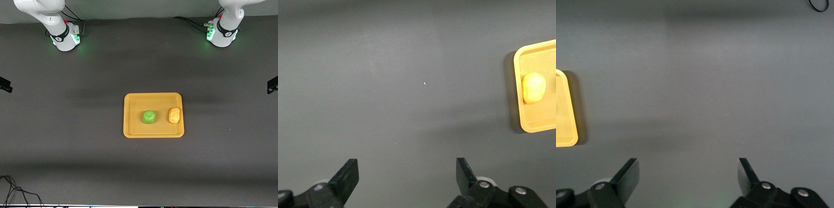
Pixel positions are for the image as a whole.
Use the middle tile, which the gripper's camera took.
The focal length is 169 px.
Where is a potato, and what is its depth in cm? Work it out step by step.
Pixel: (533, 88)
Opposite edges: (533, 72), (533, 103)
Apparent span = 103 - 72 = 31 px
Physical span: about 8.9 cm
Depth = focal length * physical span / apparent span = 169 * 8.9 / 31 = 48.5 cm
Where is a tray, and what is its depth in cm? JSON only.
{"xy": [538, 115], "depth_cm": 53.5}
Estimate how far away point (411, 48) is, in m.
0.51
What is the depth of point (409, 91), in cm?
53.3
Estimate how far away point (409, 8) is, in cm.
49.2
